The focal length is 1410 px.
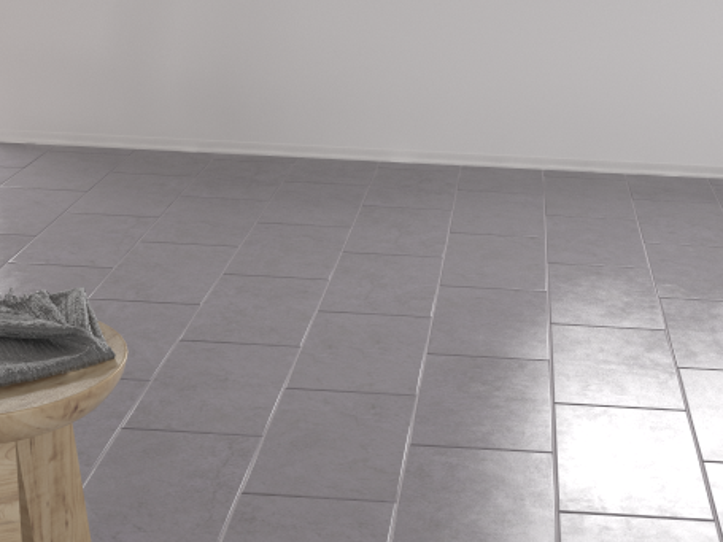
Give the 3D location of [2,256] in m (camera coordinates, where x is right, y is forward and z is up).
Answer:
(-1.02, 4.10, 0.05)

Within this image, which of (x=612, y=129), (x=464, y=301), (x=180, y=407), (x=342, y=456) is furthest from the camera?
(x=612, y=129)

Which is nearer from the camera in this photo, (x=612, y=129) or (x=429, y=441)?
(x=429, y=441)

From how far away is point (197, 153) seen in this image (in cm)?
529

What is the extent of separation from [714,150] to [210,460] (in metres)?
2.83

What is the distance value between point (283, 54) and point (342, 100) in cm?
27

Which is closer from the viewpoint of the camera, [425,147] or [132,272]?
[132,272]

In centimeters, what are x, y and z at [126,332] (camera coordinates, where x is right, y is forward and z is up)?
(-58, 356, -15)

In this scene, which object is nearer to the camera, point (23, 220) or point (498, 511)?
point (498, 511)

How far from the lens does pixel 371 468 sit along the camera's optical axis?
9.44 feet

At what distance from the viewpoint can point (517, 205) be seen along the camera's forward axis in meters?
4.70

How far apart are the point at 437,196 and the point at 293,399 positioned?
175 cm

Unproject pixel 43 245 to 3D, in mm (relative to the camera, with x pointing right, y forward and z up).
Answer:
(-924, 4204, 78)

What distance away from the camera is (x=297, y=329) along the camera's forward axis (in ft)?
11.8

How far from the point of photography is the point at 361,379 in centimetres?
330

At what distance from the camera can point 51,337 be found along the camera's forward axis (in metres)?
2.19

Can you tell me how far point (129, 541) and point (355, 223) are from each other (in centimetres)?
202

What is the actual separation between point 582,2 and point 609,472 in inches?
99.6

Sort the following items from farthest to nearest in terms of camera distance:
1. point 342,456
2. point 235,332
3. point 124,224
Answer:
1. point 124,224
2. point 235,332
3. point 342,456

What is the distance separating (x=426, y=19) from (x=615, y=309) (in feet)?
5.57

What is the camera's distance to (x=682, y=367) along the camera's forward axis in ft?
11.1

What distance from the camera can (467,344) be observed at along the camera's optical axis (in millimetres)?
3516

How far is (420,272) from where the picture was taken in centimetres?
403
